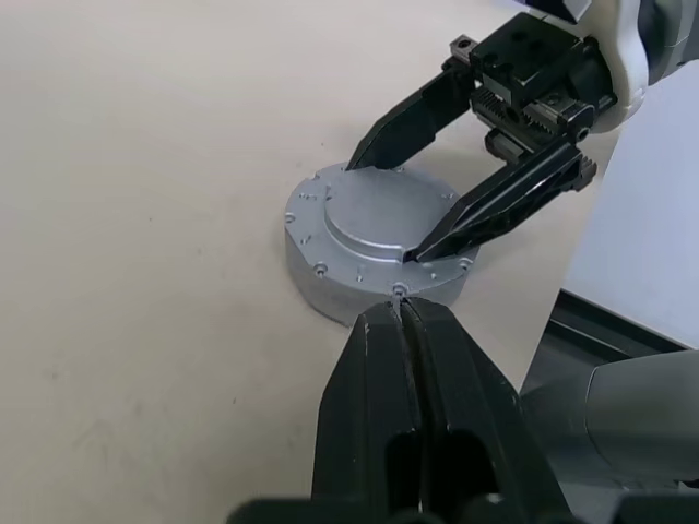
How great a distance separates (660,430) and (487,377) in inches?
12.85

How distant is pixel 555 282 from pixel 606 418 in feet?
0.701

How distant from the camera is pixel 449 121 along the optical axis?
0.674 ft

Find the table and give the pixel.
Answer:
(131, 218)

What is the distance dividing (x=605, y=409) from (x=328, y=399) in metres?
0.362

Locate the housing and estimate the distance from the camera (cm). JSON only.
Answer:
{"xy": [378, 245], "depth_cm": 16.9}

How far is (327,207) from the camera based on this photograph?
182mm

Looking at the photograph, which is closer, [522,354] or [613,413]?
[522,354]

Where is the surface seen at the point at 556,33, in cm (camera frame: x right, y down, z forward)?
(7.7, -8.7, 15.9)

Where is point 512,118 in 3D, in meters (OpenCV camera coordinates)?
(0.065, -0.059, 0.173)

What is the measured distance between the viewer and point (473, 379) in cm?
6.6

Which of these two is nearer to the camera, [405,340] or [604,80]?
[405,340]

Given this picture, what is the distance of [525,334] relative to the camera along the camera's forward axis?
0.181 meters

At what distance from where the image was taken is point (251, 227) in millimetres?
220

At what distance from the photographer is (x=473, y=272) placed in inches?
7.84

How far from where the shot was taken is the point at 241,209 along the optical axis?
0.228 m

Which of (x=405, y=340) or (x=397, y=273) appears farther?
(x=397, y=273)

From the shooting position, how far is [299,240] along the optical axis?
176 mm
